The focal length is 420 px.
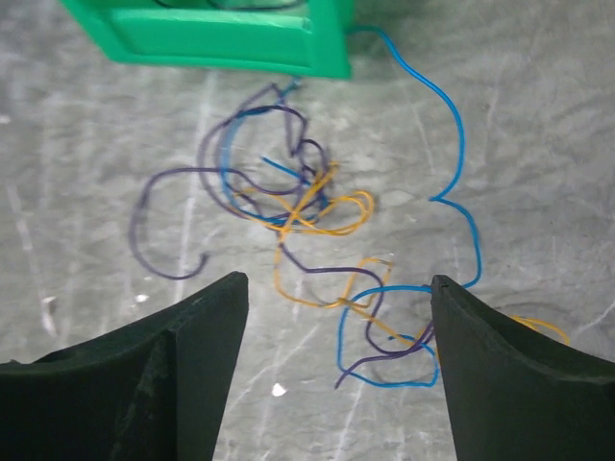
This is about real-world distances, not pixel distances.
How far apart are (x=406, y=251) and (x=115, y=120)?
0.185 meters

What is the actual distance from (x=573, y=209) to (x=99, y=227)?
273mm

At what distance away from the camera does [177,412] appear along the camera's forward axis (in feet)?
0.305

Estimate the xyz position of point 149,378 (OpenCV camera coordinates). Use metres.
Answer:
(-0.029, 0.028, 0.081)

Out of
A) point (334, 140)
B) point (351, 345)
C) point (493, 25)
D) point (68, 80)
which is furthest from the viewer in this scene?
point (68, 80)

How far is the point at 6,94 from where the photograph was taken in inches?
10.99

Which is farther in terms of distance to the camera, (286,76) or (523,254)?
(286,76)

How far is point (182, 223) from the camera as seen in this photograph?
0.257 meters

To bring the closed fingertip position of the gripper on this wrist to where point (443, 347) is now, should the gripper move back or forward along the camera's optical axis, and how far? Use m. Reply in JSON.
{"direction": "back", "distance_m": 0.029}

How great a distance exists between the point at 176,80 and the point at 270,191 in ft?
0.274

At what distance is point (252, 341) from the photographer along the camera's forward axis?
26.1cm

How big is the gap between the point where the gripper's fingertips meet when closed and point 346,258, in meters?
0.078

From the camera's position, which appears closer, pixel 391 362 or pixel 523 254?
pixel 523 254

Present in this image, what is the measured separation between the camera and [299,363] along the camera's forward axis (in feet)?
0.830

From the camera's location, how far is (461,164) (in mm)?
193

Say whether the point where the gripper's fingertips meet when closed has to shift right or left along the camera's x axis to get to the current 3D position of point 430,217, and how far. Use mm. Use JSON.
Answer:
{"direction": "right", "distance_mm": 51}

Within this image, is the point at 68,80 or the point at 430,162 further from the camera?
the point at 68,80

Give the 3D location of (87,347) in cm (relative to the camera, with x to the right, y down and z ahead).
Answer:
(-4.2, 2.3, 8.5)

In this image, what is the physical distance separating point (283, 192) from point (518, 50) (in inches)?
5.06

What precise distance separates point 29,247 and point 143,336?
0.266m

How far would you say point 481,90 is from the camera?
0.182 metres

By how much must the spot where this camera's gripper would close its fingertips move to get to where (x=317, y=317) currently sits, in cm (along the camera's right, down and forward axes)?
(-0.5, 3.2, 9.2)

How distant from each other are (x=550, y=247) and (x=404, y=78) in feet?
0.350

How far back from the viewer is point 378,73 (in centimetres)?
19.7

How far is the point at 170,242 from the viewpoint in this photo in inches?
10.37

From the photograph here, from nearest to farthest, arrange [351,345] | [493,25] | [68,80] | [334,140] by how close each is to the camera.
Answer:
[493,25]
[334,140]
[351,345]
[68,80]

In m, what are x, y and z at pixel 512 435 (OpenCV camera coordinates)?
(0.035, 0.035, 0.067)
